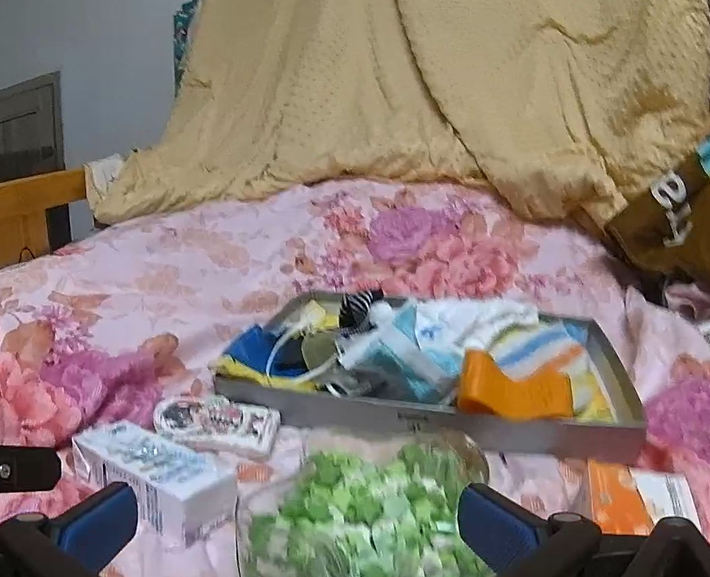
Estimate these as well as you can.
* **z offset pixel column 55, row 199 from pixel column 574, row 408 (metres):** 0.327
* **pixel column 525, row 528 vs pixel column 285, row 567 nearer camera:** pixel column 525, row 528
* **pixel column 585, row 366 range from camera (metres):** 0.393
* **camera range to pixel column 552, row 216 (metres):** 0.703
